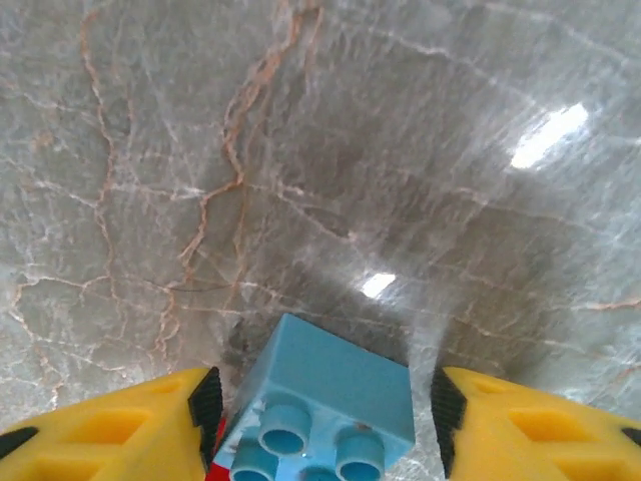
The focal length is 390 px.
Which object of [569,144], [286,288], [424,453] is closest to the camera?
[569,144]

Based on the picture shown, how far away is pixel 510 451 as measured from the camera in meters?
0.059

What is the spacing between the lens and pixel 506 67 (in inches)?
2.25

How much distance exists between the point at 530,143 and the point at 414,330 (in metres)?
0.043

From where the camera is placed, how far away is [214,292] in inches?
3.36

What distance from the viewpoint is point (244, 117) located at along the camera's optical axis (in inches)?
2.58

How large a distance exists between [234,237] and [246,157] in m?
0.017

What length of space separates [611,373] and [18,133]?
5.07 inches

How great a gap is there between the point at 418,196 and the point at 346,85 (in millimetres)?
23

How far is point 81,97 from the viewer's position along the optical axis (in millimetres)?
67

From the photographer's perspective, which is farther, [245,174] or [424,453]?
[424,453]

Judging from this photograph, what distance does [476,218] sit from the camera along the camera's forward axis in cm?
7.0

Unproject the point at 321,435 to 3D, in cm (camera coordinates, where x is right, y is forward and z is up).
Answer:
(-0.1, 7.8, -3.9)

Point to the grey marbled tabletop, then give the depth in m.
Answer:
(300, 150), 0.067 m

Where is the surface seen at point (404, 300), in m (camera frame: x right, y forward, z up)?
(0.016, 0.081, -0.013)

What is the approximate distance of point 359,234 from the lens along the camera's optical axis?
0.243 ft

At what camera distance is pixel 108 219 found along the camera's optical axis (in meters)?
0.079

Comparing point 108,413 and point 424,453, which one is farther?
point 424,453
